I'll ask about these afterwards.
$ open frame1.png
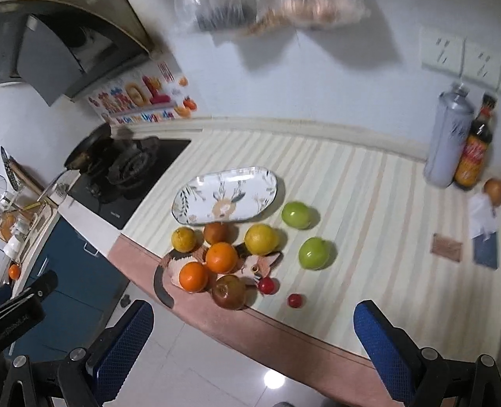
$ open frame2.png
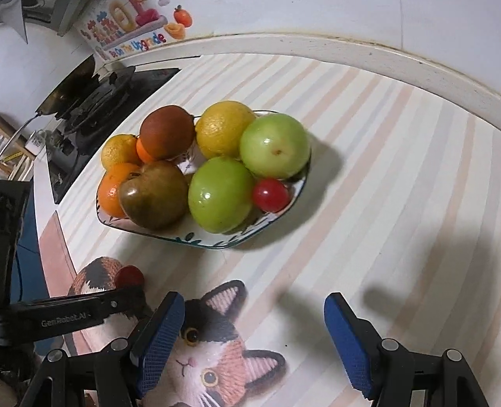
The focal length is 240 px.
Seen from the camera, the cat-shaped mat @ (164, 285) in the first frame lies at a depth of 50.9cm.
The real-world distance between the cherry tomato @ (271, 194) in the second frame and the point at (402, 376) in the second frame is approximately 14.2cm.
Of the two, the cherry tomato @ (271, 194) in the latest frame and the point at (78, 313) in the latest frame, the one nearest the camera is the point at (78, 313) in the latest frame.
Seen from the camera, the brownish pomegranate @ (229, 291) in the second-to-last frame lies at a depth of 40.0cm.
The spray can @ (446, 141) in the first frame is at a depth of 35.4cm.
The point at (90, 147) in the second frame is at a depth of 44.2cm.
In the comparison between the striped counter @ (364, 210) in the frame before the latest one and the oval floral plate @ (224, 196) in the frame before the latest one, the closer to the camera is the striped counter.
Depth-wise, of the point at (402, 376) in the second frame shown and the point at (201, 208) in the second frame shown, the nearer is the point at (402, 376) in the second frame shown.
